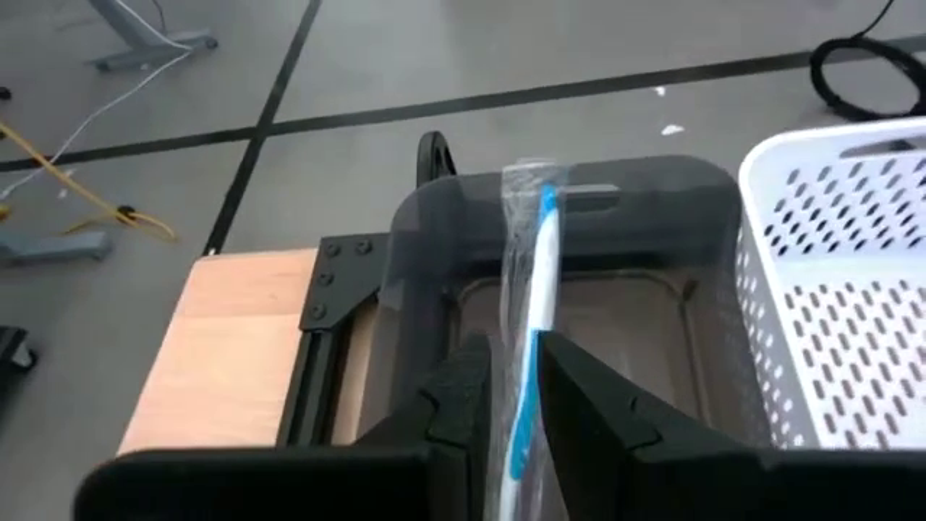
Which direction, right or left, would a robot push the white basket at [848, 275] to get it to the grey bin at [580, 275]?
Left.
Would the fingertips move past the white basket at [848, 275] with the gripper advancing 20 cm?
Yes.
